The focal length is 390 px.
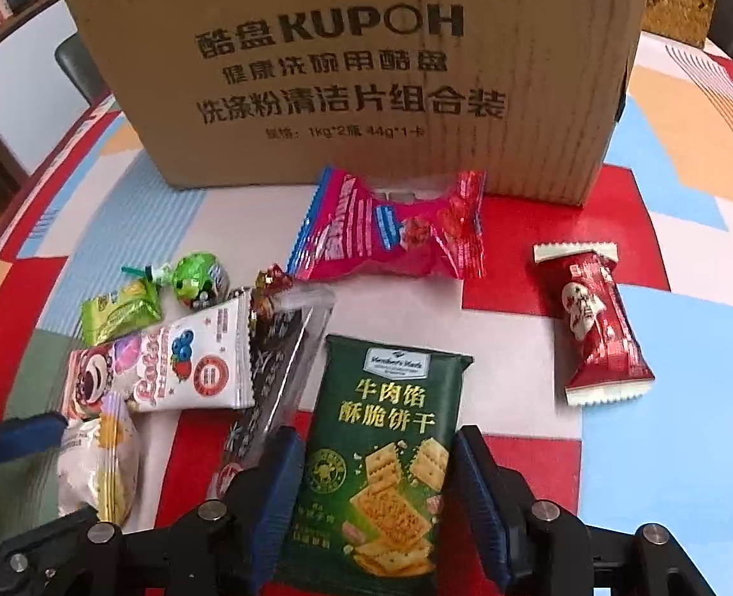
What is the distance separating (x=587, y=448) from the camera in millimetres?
111

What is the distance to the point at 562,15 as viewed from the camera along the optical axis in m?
0.089

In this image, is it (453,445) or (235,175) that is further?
(235,175)

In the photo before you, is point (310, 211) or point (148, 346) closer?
point (148, 346)

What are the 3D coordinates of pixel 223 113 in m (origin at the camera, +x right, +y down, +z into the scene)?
(-0.065, -0.085, 0.157)

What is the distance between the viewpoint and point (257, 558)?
6.7 cm

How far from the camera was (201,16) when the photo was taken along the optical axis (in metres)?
0.112

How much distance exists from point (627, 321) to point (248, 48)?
0.171 metres

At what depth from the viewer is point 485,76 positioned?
119mm

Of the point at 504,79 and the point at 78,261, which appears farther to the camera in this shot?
the point at 78,261

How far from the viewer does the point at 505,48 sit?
0.107 meters

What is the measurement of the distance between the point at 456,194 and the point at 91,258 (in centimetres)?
21.5

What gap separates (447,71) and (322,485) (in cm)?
14.4

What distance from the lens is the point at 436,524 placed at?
0.099m

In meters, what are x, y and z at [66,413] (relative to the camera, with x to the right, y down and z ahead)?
(-0.149, 0.053, 0.146)

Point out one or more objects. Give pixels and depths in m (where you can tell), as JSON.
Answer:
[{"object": "green cracker bag", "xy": [385, 465], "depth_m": 0.108}, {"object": "magenta bag", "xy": [392, 228], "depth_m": 0.140}, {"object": "red bar", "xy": [596, 323], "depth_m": 0.115}, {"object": "counter", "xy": [723, 349]}, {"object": "cardboard box", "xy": [366, 49], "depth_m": 0.120}]

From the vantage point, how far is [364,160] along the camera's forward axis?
170mm

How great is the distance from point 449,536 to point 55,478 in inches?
7.05
